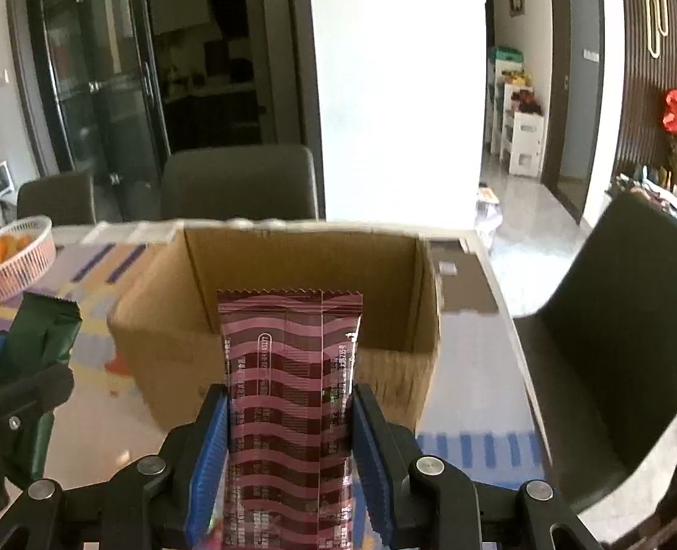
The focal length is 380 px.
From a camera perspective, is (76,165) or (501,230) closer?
(76,165)

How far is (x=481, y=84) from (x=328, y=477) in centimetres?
138.3

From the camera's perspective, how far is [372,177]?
140.4 centimetres

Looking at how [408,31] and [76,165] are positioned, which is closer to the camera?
[408,31]

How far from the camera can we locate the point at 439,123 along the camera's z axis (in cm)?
126.3

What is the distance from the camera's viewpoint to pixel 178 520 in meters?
0.059

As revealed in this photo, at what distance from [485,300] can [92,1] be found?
76.86 inches

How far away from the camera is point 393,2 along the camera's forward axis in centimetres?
103.5

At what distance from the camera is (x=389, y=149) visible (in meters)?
1.340

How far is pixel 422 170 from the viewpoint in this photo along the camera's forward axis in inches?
53.88

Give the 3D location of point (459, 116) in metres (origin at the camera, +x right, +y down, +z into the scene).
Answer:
(0.446, -0.566, 1.239)

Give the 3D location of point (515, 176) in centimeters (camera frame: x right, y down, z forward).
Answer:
(168.0, -92.2, 321.1)

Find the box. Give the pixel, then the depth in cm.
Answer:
(174, 367), 24.4 cm

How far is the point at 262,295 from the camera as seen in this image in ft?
0.393

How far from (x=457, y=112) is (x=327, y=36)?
1.718 ft

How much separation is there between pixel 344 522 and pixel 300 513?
1.4 cm

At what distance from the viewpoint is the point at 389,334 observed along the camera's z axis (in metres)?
0.386

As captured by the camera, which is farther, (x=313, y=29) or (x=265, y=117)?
(x=265, y=117)
